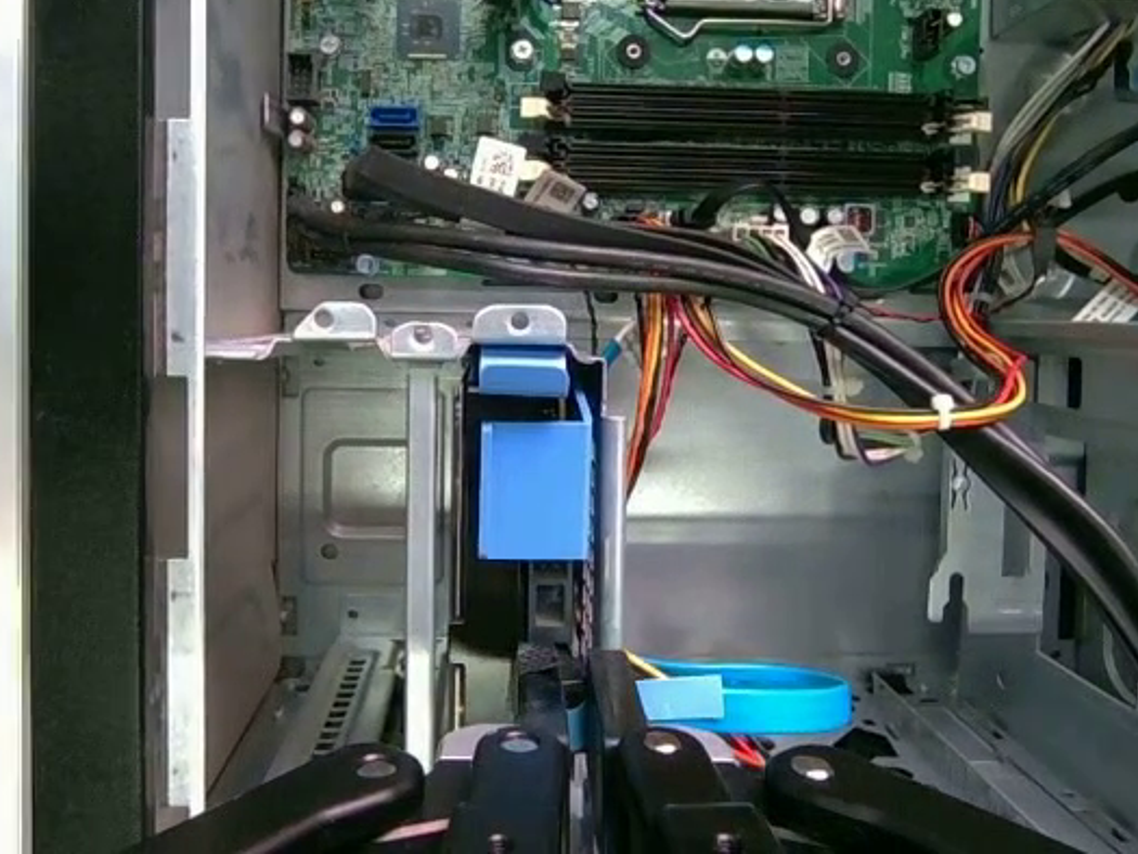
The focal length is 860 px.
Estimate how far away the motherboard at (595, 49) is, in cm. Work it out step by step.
Physical size ≈ 24.4 cm
Opposite edges: (287, 49), (978, 49)
Size in the image = 978 - 287 = 691 px
Depth = focal length · physical size / size in the image = 860 · 24.4 / 691 = 30.4 cm
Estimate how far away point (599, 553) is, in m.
0.170
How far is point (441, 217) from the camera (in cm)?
23.7
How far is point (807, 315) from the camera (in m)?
0.243
